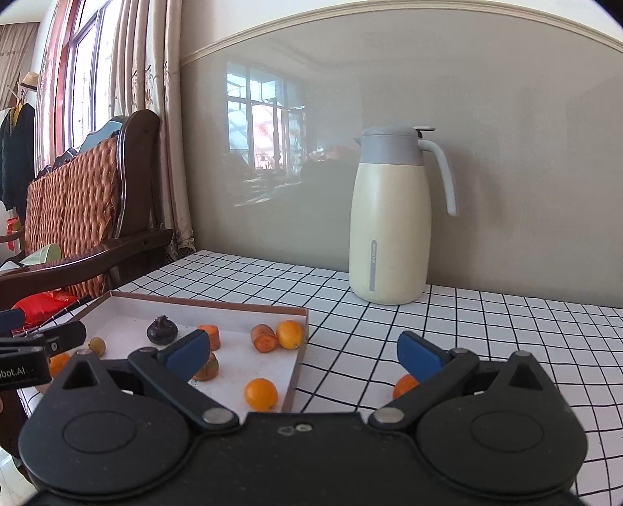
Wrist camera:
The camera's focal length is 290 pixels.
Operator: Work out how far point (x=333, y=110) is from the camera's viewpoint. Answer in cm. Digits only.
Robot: 51.9
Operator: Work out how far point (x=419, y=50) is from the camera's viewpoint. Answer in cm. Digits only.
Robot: 39.8
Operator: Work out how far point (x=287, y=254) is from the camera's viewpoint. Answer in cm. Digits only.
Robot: 67.1
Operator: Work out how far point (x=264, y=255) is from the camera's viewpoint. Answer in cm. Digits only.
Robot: 70.4
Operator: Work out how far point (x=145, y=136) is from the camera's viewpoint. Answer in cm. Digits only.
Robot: 63.3
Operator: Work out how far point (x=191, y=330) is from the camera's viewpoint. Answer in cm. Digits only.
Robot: 38.3
